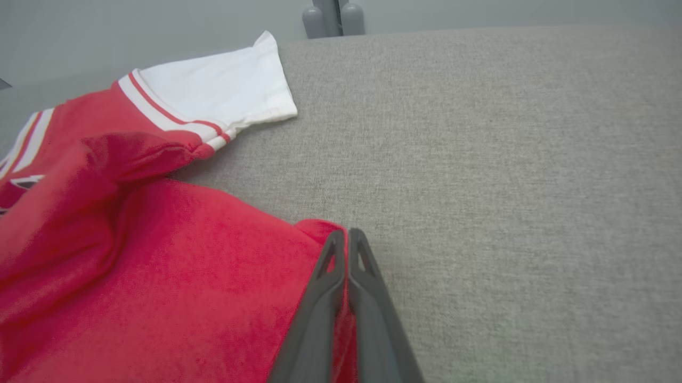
In this picture, how far from the camera is the point at column 424, row 45? A rough figure will do. Tell me briefly. Roughly 19 centimetres.
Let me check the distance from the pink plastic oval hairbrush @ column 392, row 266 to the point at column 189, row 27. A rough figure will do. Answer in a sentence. This photo doesn't show any pink plastic oval hairbrush.
Give a pixel on any garment, and its distance along the optical axis in cm. column 160, row 266, 12 centimetres
